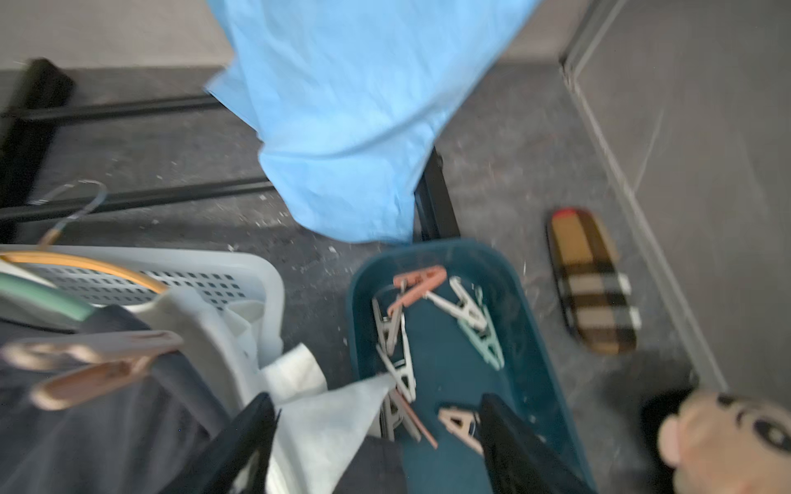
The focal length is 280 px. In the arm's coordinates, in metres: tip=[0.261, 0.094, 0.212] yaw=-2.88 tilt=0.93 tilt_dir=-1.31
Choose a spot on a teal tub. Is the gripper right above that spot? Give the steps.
Teal tub: at (454, 376)
Going straight down, the gripper lands at: (381, 400)
Error right in the picture ≈ 0.076 m
Error up in the picture ≈ 0.019 m
Picture right, in the arm's axes = (cos(yaw), sin(yaw)) = (cos(-2.88), sin(-2.88)) = (-0.966, -0.259)
Picture up, in the arm's axes = (-sin(yaw), cos(yaw)) = (0.259, -0.966)
Move = error right × picture right + error up × picture up = 0.076 × (-0.966, -0.259) + 0.019 × (0.259, -0.966) = (-0.068, -0.038) m
New position = tip + move = (0.261, 0.094) + (-0.068, -0.038) = (0.193, 0.056) m
Distance to move = √((-0.068)² + (-0.038)²) = 0.078 m
Lined up (within 0.02 m)? 0.078 ≥ 0.02, so no
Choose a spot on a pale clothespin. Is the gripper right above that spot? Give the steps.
Pale clothespin: at (122, 354)
Going straight down, the gripper lands at: (381, 400)
Error right in the picture ≈ -0.115 m
Error up in the picture ≈ 0.016 m
Picture right, in the arm's axes = (cos(yaw), sin(yaw)) = (cos(-2.88), sin(-2.88)) = (-0.966, -0.259)
Picture up, in the arm's axes = (-sin(yaw), cos(yaw)) = (0.259, -0.966)
Move = error right × picture right + error up × picture up = -0.115 × (-0.966, -0.259) + 0.016 × (0.259, -0.966) = (0.115, 0.014) m
New position = tip + move = (0.261, 0.094) + (0.115, 0.014) = (0.376, 0.108) m
Distance to move = √(0.115² + 0.014²) = 0.116 m
Lined up (within 0.02 m)? 0.116 ≥ 0.02, so no
